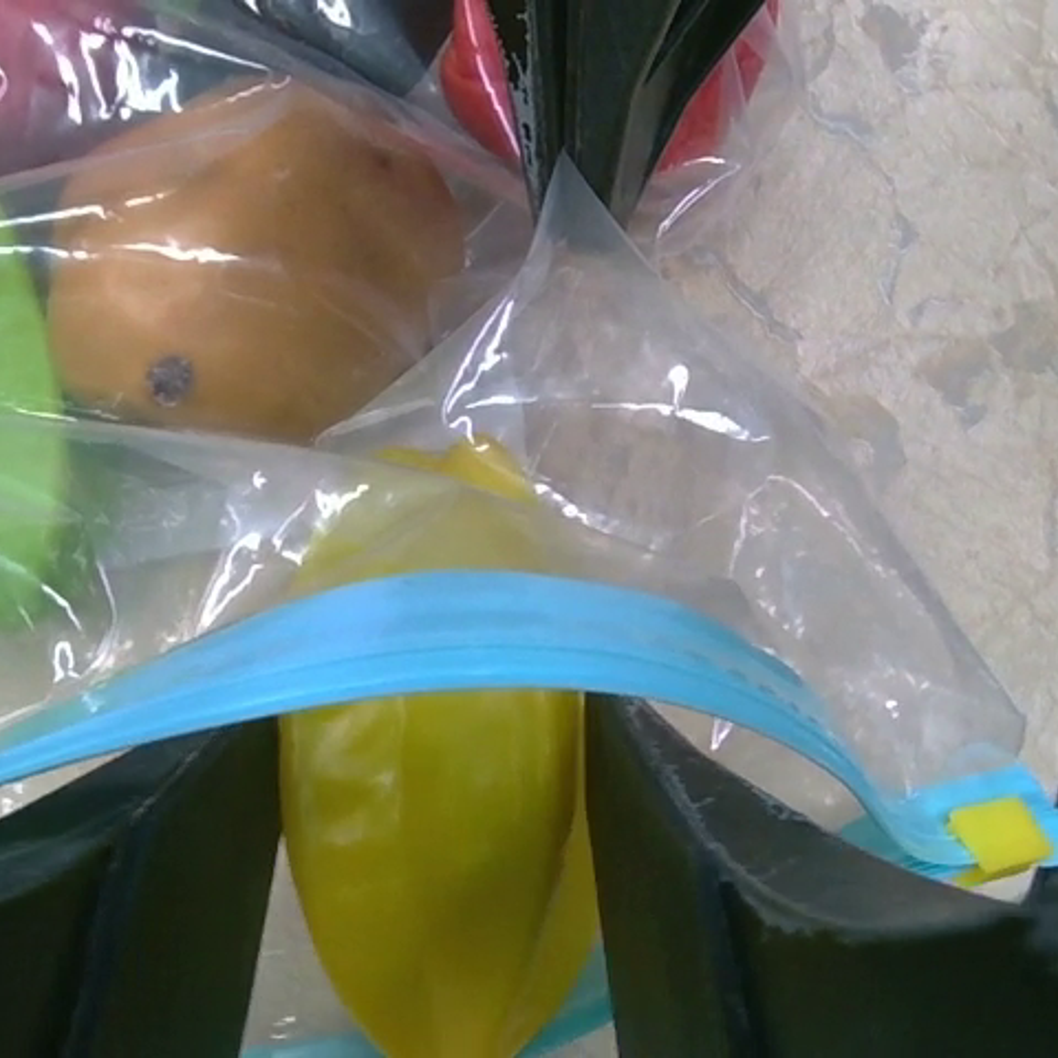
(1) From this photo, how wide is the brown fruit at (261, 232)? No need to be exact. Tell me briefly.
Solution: 63 millimeters, roughly.
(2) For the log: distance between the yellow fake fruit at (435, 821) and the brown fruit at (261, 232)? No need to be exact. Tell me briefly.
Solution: About 94 millimeters apart.
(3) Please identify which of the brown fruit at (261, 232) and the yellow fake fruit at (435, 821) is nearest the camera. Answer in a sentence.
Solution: The nearer one is the yellow fake fruit.
